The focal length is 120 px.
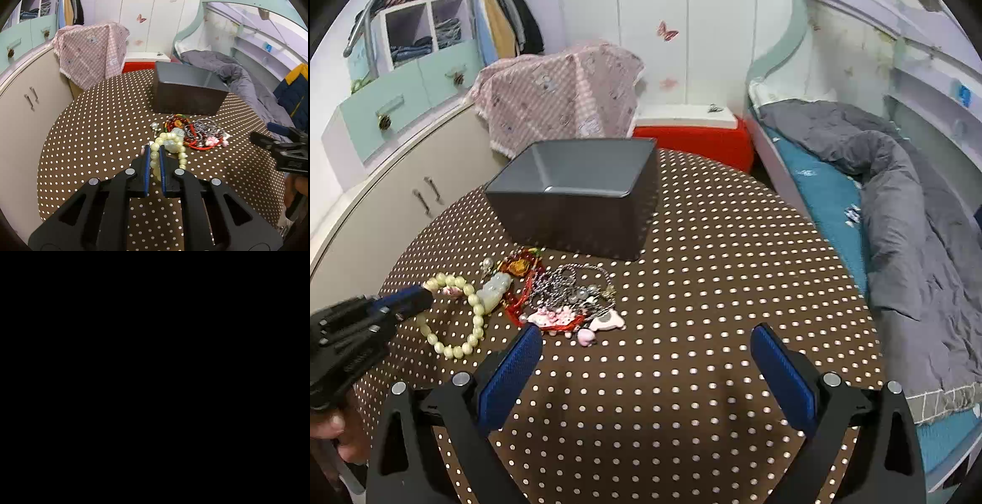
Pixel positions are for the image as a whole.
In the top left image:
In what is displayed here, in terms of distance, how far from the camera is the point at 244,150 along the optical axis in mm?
187

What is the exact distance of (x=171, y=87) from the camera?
18.3cm

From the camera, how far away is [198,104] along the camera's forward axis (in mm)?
215

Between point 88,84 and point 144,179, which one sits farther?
point 88,84

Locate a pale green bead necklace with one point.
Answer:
(169, 136)

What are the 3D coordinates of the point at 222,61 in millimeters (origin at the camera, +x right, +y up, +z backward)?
(868, 735, -1206)

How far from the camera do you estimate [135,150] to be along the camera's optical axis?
167mm

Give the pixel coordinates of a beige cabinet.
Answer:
(23, 115)

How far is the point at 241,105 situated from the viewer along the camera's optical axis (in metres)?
0.302

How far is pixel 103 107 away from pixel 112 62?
69.5 centimetres

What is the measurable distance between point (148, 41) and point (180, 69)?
1481 millimetres

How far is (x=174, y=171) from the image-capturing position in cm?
7.4

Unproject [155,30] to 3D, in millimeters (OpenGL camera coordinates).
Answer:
(5, 1166, -1253)

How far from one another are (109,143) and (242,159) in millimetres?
239

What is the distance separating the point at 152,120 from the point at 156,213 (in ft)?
0.489

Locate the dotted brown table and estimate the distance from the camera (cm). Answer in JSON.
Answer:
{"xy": [96, 135], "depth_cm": 17.4}

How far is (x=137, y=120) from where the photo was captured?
207 mm

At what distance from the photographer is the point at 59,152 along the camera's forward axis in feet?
0.452

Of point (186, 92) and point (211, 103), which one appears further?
point (211, 103)

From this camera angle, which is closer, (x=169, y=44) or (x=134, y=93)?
(x=134, y=93)
